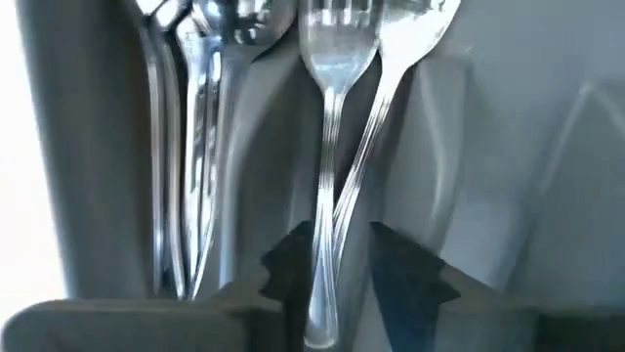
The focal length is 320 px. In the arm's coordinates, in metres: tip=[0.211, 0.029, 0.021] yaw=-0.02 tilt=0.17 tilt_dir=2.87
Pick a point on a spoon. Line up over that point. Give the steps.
Spoon: at (415, 23)
Spot straight below the gripper: (347, 215)
Error right in the image ~ 0.021 m
Error up in the image ~ 0.068 m
Image right, in the arm's axes = (cos(yaw), sin(yaw)) = (cos(-0.02), sin(-0.02)) = (1.000, -0.020)
Image up, in the arm's axes = (-sin(yaw), cos(yaw)) = (0.020, 1.000)
Move = error right * image right + error up * image up = 0.021 * (1.000, -0.020) + 0.068 * (0.020, 1.000) = (0.022, 0.068) m
New position = tip + move = (0.211, 0.029) + (0.022, 0.068) = (0.233, 0.097) m
Length of the move = sqrt(0.022**2 + 0.068**2) = 0.071 m
Lined up already (within 0.02 m)? 0.071 >= 0.02, so no
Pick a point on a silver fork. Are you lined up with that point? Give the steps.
Silver fork: at (337, 22)
Spot straight below the gripper: (347, 215)
Error right in the image ~ -0.004 m
Error up in the image ~ 0.069 m
Image right, in the arm's axes = (cos(yaw), sin(yaw)) = (cos(-0.02), sin(-0.02)) = (1.000, -0.020)
Image up, in the arm's axes = (-sin(yaw), cos(yaw)) = (0.020, 1.000)
Move = error right * image right + error up * image up = -0.004 * (1.000, -0.020) + 0.069 * (0.020, 1.000) = (-0.003, 0.069) m
New position = tip + move = (0.211, 0.029) + (-0.003, 0.069) = (0.208, 0.098) m
Length of the move = sqrt((-0.003)**2 + 0.069**2) = 0.069 m
Lined up (within 0.02 m)? 0.069 >= 0.02, so no
